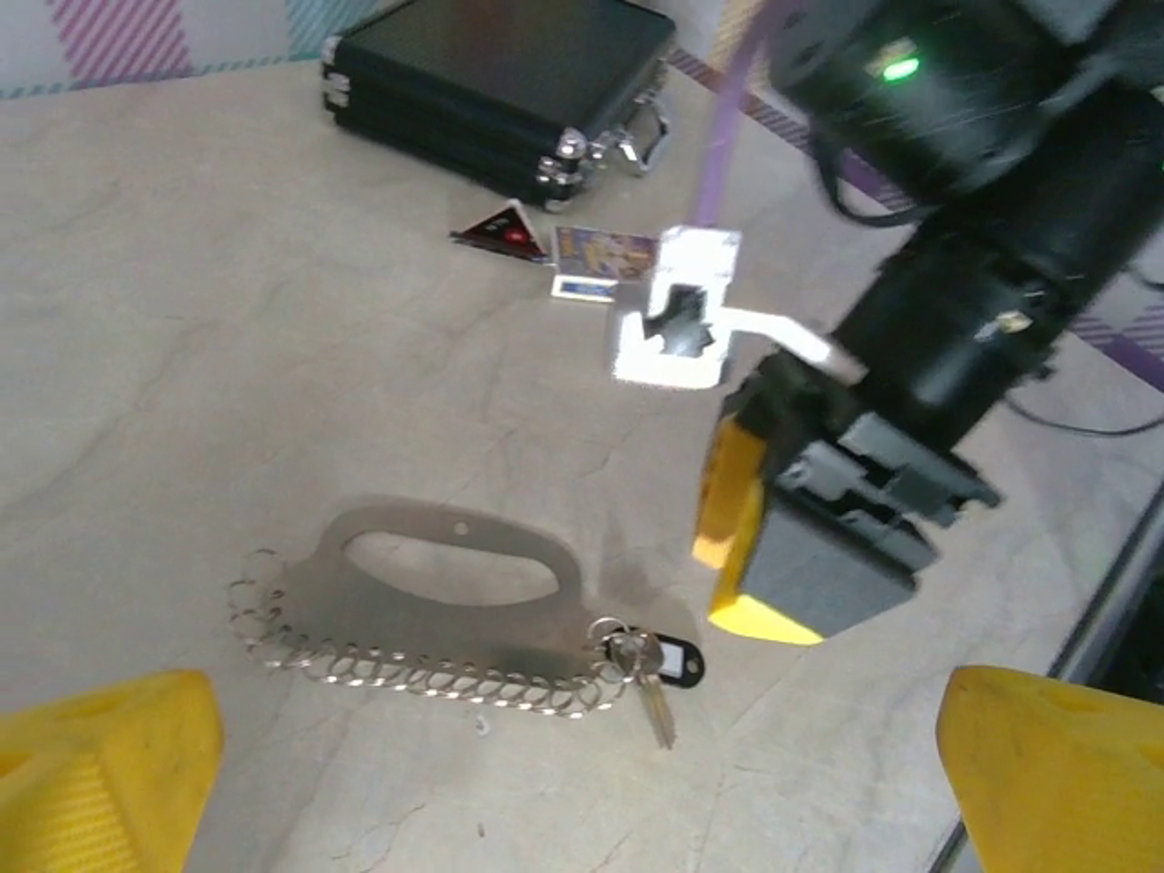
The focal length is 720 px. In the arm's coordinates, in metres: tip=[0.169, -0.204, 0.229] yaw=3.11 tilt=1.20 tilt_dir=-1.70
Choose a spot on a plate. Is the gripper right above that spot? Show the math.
Plate: at (455, 568)
Going straight down, the gripper lands: below the picture
Error right in the picture ≈ -0.009 m
Error up in the picture ≈ 0.147 m
Picture right, in the arm's axes = (cos(yaw), sin(yaw)) = (cos(3.11), sin(3.11)) = (-1.000, 0.032)
Picture up, in the arm's axes = (-sin(yaw), cos(yaw)) = (-0.032, -1.000)
Move = error right · picture right + error up · picture up = -0.009 · (-1.000, 0.032) + 0.147 · (-0.032, -1.000) = (0.004, -0.147) m
Goal = tip + move = (0.169, -0.204) + (0.004, -0.147) = (0.173, -0.351) m
Distance to move = √(0.004² + (-0.147)²) = 0.147 m
Lined up (within 0.02 m)? 0.147 ≥ 0.02, so no
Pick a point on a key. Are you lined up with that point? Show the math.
Key: at (653, 702)
Going straight down, the gripper lands: below the picture
Error right in the picture ≈ 0.084 m
Error up in the picture ≈ 0.090 m
Picture right, in the arm's axes = (cos(yaw), sin(yaw)) = (cos(3.11), sin(3.11)) = (-1.000, 0.032)
Picture up, in the arm's axes = (-sin(yaw), cos(yaw)) = (-0.032, -1.000)
Move = error right · picture right + error up · picture up = 0.084 · (-1.000, 0.032) + 0.090 · (-0.032, -1.000) = (-0.087, -0.087) m
Goal = tip + move = (0.169, -0.204) + (-0.087, -0.087) = (0.082, -0.291) m
Distance to move = √((-0.087)² + (-0.087)²) = 0.123 m
Lined up (within 0.02 m)? 0.123 ≥ 0.02, so no
